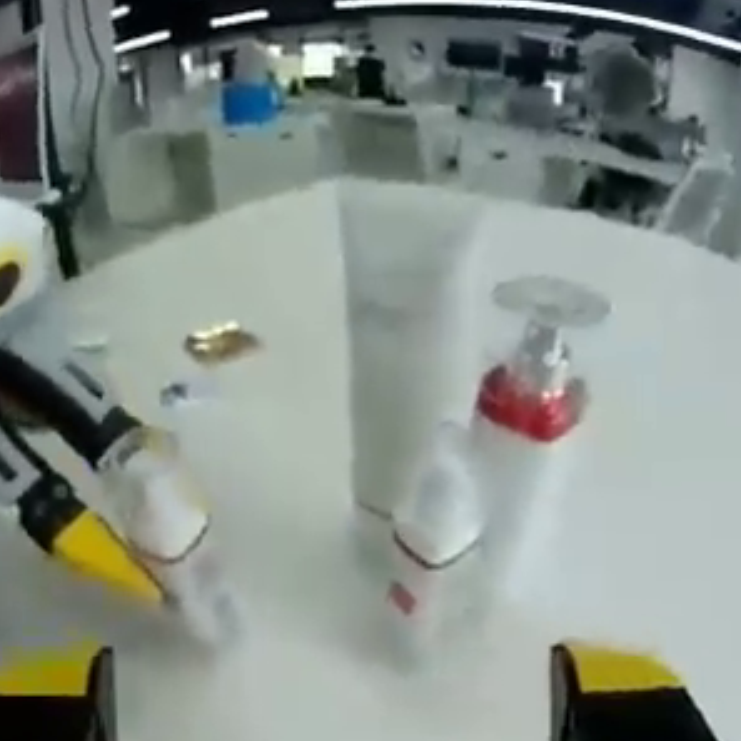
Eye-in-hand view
Width across the small bottle at x=432, y=577, please. Measure in m. Leave out the unit. -> 0.032
How far back from the lens is the small bottle at x=432, y=577, in m? Leave out the unit. -> 0.190
